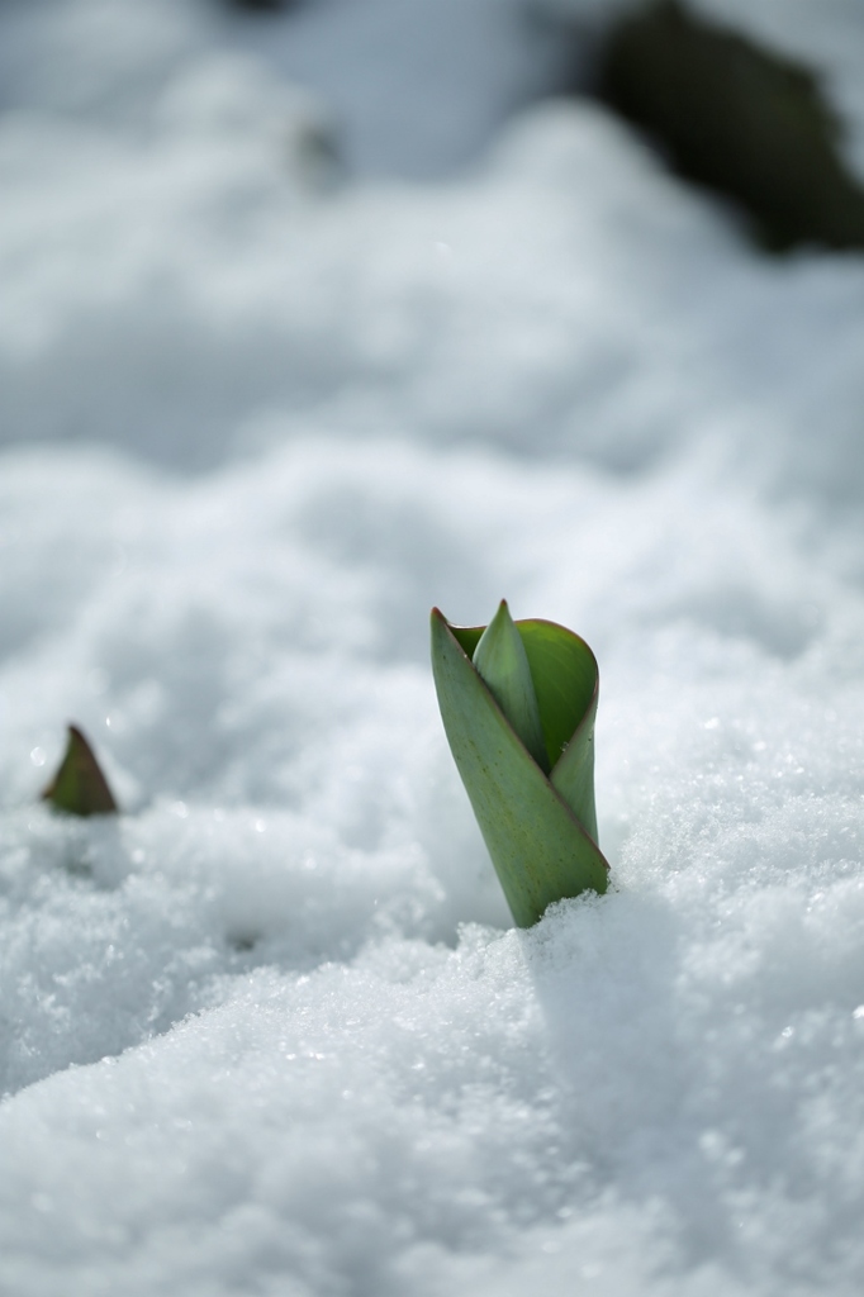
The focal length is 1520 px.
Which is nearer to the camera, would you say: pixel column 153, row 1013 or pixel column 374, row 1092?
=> pixel column 374, row 1092
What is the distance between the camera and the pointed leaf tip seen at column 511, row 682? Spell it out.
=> thirty centimetres
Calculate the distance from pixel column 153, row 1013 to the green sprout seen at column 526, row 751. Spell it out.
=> eleven centimetres
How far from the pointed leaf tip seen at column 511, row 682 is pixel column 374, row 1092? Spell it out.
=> nine centimetres
